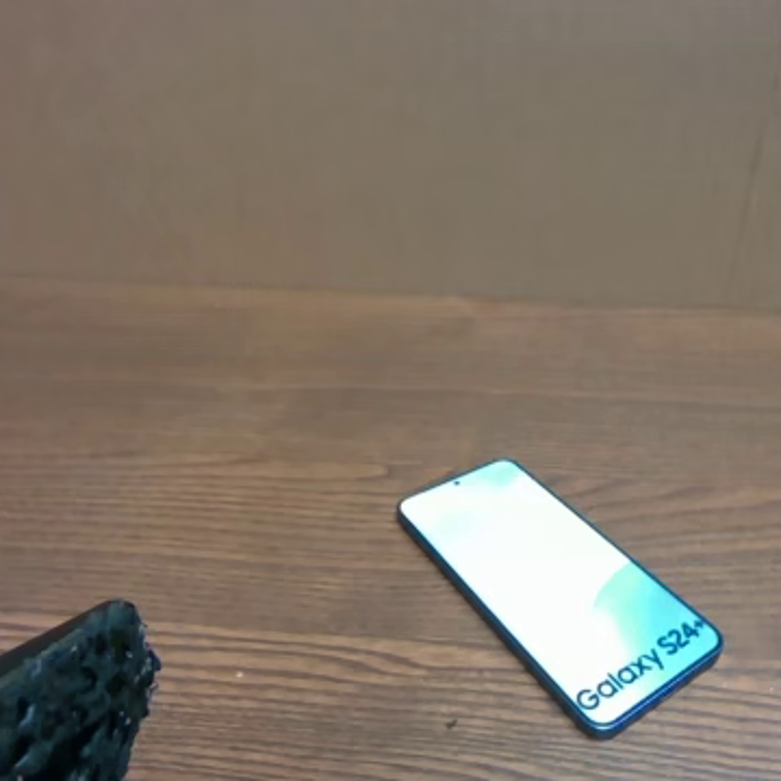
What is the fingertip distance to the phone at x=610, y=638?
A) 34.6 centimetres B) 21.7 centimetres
B
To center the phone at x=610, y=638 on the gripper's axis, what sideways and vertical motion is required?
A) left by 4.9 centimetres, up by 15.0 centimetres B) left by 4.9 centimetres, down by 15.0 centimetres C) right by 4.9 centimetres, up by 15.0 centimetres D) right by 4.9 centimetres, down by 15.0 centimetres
D
